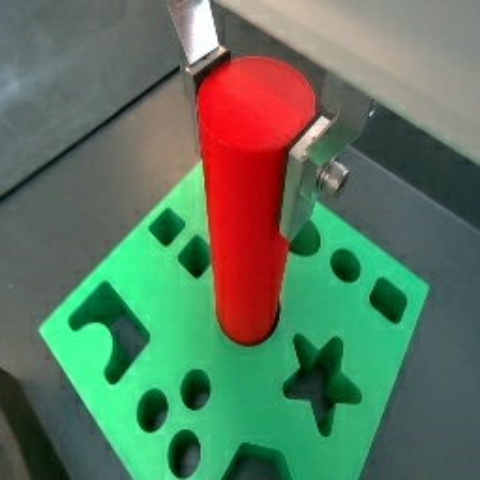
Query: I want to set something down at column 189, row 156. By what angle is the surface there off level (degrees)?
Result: approximately 0°
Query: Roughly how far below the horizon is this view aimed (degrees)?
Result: approximately 54°
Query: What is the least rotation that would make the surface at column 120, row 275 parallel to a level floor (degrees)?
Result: approximately 0°
